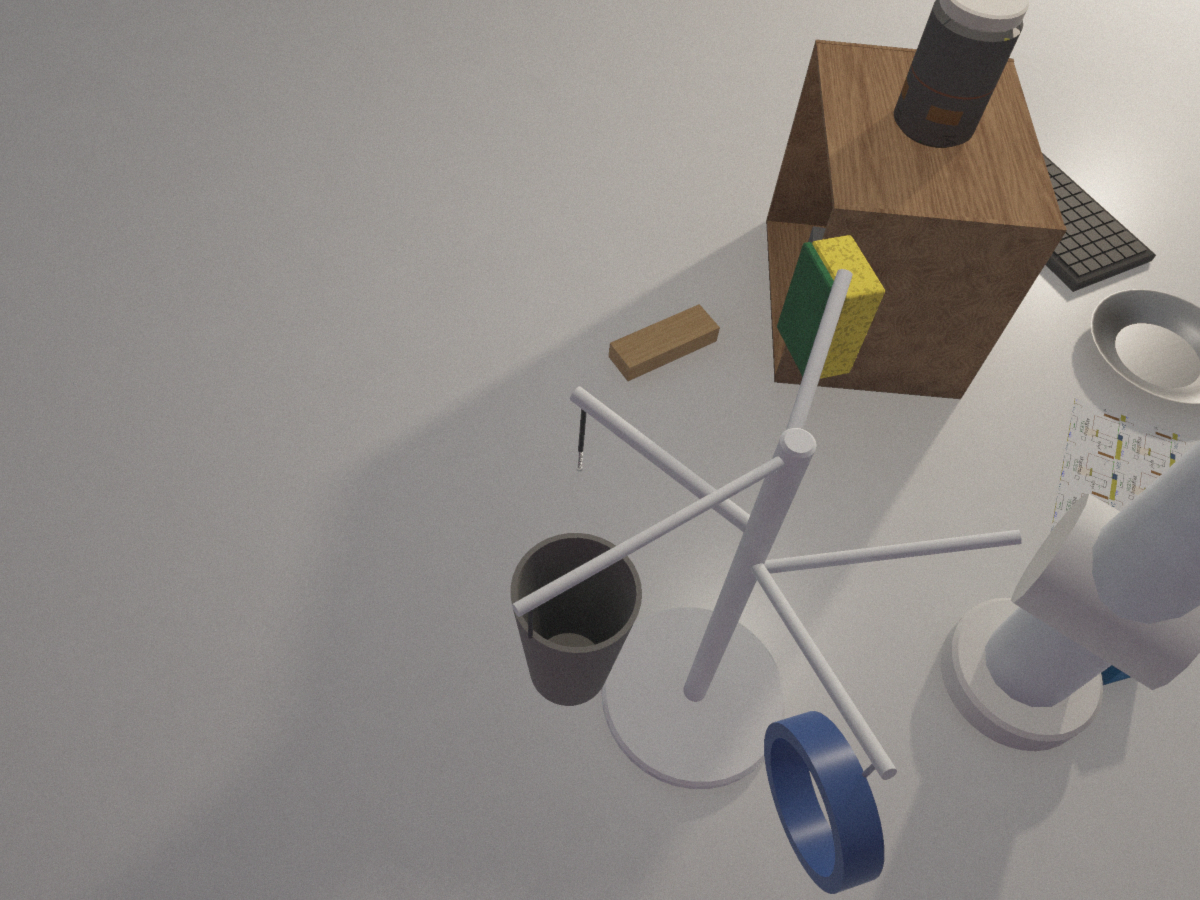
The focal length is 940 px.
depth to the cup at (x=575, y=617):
0.57 metres
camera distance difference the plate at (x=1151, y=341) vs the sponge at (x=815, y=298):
0.44 metres
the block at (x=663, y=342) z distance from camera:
1.00 metres
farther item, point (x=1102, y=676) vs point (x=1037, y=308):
point (x=1037, y=308)
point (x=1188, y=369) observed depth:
1.06 metres
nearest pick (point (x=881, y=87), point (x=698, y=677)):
point (x=698, y=677)
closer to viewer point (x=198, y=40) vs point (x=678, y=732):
point (x=678, y=732)
